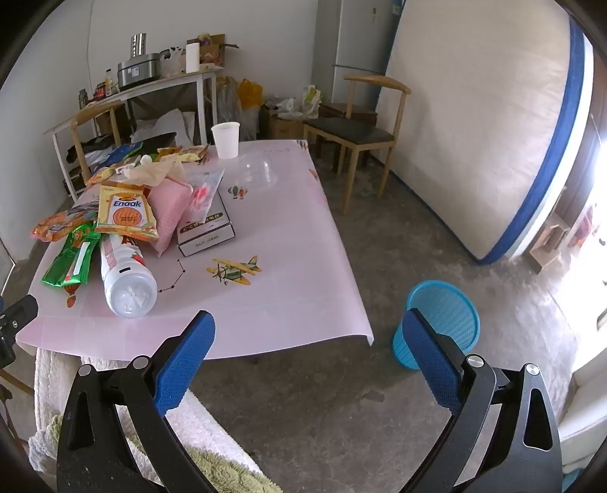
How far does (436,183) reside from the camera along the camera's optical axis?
1172 mm

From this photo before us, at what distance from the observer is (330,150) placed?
176.0cm

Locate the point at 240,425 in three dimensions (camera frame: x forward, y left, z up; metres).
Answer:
(0.462, 0.183, -0.465)

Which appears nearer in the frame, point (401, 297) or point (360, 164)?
point (401, 297)

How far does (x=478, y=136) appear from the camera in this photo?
0.827 m

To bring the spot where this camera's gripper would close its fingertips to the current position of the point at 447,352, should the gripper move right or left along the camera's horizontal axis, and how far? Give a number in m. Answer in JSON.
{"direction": "right", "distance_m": 0.048}

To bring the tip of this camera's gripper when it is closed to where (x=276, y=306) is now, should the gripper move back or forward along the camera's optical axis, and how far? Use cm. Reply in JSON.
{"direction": "forward", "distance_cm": 11.1}

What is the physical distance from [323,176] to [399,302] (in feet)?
3.099

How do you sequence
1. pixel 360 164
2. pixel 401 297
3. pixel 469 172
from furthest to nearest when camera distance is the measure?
1. pixel 360 164
2. pixel 469 172
3. pixel 401 297

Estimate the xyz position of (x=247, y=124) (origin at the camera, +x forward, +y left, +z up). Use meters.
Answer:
(1.614, 0.492, 0.985)

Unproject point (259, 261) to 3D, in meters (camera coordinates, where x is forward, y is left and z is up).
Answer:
(0.284, 0.062, -0.016)

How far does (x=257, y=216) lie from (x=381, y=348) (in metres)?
0.567

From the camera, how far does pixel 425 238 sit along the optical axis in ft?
3.509

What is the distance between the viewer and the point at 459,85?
0.831 metres

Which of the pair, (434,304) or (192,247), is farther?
(434,304)

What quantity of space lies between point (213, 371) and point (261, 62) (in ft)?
7.829

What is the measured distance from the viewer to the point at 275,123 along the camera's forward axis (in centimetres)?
153.1

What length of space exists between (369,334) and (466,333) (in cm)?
49.0

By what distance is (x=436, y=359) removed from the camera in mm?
70

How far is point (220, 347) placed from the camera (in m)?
0.199

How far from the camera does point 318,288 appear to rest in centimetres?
26.3

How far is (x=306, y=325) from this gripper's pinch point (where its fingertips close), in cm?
10.5

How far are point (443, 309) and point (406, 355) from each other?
17.6cm

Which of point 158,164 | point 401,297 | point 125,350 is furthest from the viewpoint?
point 401,297

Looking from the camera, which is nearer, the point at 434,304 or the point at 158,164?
the point at 158,164

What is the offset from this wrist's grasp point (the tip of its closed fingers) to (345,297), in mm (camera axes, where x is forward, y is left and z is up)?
(131, -39, -19)

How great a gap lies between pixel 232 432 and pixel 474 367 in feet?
2.098
